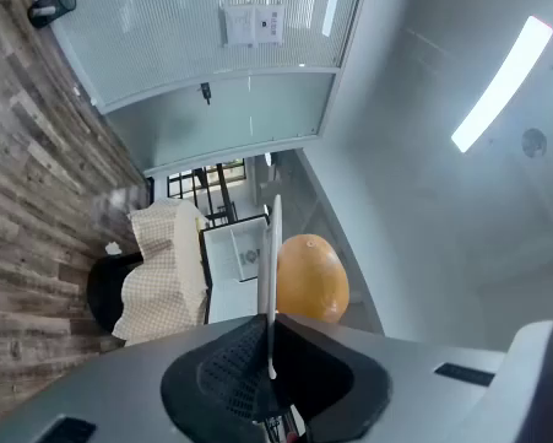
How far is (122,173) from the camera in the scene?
1471mm

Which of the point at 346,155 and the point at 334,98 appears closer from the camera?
the point at 334,98

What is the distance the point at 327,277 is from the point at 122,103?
206.9 centimetres

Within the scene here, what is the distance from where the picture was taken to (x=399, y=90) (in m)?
1.767

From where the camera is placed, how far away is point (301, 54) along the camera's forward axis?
135.2cm

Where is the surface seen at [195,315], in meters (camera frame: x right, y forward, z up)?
(-0.342, 0.694, -0.403)

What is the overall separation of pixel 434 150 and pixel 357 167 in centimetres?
100.0

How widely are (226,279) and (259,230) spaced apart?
0.471 m

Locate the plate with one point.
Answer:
[270, 243]

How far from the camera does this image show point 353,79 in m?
1.648

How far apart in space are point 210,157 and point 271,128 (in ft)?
2.699

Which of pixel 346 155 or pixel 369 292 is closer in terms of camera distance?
pixel 369 292

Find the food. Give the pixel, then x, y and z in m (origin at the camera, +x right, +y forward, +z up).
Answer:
[310,277], at (0.024, 0.123, -0.039)

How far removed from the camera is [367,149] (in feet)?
8.510

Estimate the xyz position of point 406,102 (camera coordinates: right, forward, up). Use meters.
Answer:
(1.637, 1.832, 1.488)

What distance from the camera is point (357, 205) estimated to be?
7.176ft

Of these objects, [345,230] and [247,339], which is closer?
[247,339]

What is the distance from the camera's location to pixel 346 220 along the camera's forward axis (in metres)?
2.099

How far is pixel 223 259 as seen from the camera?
127.2cm
